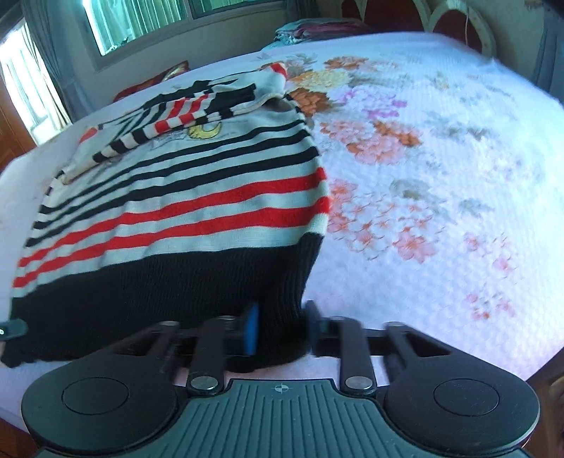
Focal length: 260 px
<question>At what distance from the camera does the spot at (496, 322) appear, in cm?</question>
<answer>12.7 cm.</answer>
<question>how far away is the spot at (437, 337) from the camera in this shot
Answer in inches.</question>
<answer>5.2 in.</answer>
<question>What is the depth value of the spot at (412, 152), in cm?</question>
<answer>24.2 cm.</answer>
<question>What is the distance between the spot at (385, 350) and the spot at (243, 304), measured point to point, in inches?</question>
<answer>4.1 in.</answer>
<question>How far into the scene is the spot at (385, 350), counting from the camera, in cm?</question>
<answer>7.9 cm.</answer>
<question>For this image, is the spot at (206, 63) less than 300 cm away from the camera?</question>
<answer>Yes.</answer>
